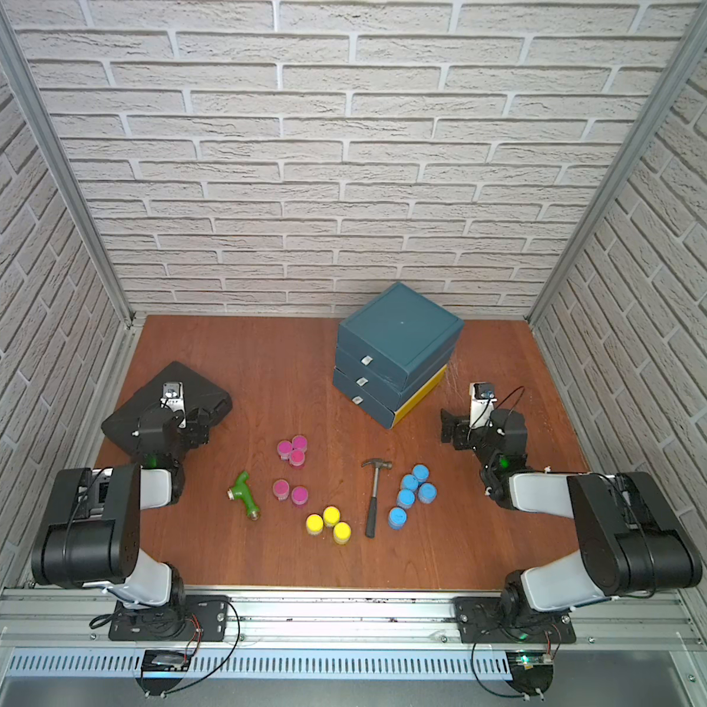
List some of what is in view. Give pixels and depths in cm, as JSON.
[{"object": "green toy drill", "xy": [240, 491], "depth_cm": 88.8}]
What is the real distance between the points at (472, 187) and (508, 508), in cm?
68.9
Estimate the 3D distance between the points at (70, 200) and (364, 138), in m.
0.664
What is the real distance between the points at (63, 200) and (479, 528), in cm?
113.8
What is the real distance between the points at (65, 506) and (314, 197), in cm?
79.4
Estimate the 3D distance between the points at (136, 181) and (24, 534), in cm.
77.2
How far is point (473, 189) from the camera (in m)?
0.972
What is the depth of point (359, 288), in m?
1.198
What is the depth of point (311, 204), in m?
1.003
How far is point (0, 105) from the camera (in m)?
0.753
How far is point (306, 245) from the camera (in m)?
1.093
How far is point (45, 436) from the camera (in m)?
0.893
